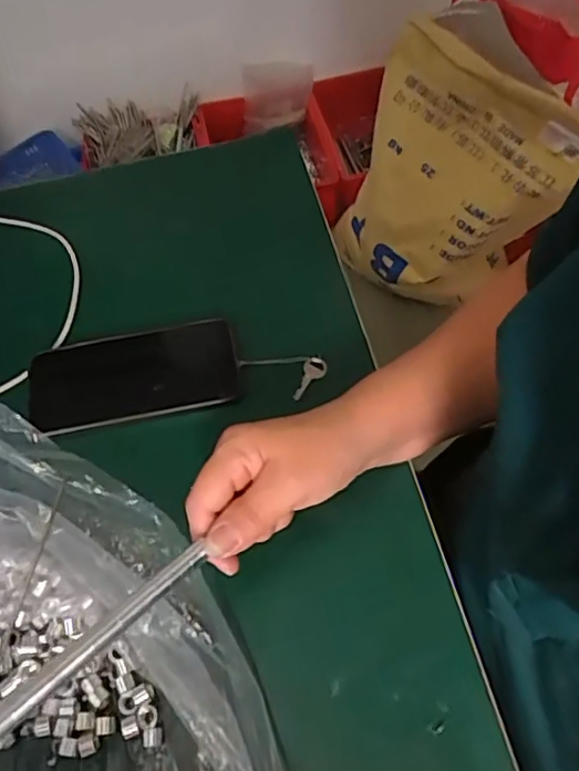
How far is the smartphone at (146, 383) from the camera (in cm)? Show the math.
Opposite edges: (28, 396), (237, 357)
True size across the view ≈ 16.3 cm
Size in the image = sqrt((237 - 28)^2 + (396 - 357)^2) = 213 px
Focal length ≈ 620 px
Distance = focal length * true size / size in the image = 620 * 16.3 / 213 = 47.4 cm
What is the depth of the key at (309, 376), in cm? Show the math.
Opposite edges: (310, 356), (299, 400)
True size across the view ≈ 3.4 cm
Size in the image = sqrt((310 - 299)^2 + (400 - 356)^2) = 45 px
Distance = focal length * true size / size in the image = 620 * 3.4 / 45 = 46.8 cm
